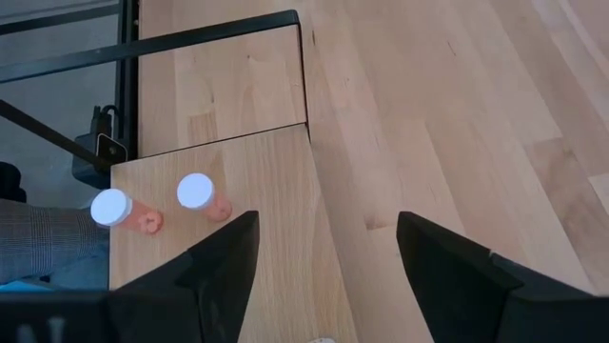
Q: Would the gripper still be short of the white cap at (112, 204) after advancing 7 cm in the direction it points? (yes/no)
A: Yes
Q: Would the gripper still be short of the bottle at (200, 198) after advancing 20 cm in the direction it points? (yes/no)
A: No
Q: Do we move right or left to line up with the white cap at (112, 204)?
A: Left
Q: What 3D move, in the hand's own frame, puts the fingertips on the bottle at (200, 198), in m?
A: Left 0.086 m / down 0.040 m / forward 0.104 m
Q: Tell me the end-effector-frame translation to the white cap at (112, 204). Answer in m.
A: Left 0.151 m / down 0.045 m / forward 0.104 m
